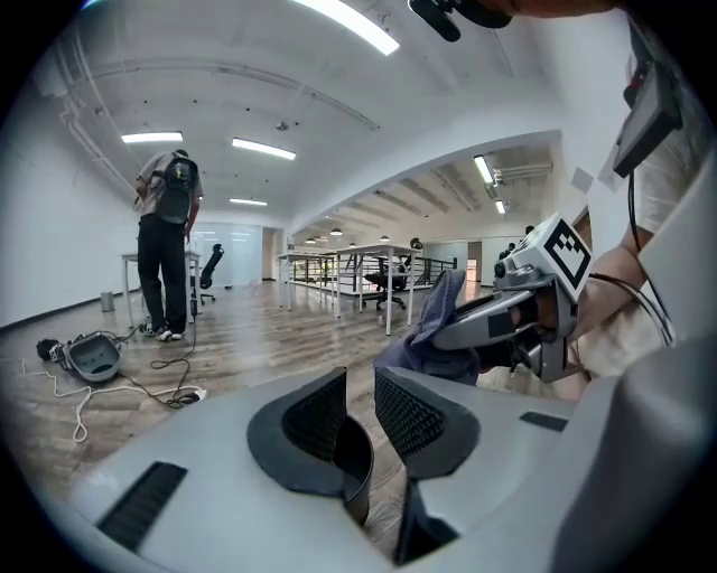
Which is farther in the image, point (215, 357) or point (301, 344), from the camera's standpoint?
point (301, 344)

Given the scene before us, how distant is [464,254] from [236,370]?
5193 millimetres

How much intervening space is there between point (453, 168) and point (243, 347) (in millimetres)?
4168

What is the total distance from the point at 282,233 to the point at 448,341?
5.761 metres

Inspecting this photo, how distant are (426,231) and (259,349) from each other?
499.4 cm

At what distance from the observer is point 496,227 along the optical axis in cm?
372.6

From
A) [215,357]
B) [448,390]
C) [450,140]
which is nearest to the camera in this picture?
[448,390]

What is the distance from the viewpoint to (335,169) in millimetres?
3060

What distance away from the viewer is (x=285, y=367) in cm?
86.3

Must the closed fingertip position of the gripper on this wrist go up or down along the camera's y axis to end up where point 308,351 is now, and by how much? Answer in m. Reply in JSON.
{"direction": "down", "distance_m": 0.391}

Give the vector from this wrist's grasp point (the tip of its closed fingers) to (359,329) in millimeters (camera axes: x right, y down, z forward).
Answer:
(-12, 345, 1418)

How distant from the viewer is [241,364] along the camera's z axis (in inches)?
32.88

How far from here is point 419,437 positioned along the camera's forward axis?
0.065 m

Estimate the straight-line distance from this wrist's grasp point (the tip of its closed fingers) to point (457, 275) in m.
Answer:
0.103

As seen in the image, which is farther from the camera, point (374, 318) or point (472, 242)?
point (472, 242)

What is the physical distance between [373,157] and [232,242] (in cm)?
457.7

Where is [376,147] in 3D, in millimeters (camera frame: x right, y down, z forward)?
(282, -2248, 2260)

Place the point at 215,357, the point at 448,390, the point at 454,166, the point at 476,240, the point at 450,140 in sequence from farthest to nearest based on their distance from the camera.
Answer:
1. the point at 476,240
2. the point at 454,166
3. the point at 450,140
4. the point at 215,357
5. the point at 448,390

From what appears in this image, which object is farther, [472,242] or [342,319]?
[472,242]

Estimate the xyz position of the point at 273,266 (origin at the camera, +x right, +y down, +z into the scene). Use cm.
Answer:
(-274.6, -63.1, 507.5)

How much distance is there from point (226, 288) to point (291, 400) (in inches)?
218.38

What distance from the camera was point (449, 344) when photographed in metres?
0.138

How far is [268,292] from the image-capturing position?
3.588m

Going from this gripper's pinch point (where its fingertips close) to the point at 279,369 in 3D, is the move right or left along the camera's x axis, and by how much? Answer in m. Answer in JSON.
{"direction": "left", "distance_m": 0.452}

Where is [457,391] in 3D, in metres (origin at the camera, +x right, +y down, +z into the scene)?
(0.049, 0.052, 0.069)

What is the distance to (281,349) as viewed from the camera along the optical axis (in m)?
1.080

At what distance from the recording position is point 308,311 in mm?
2138
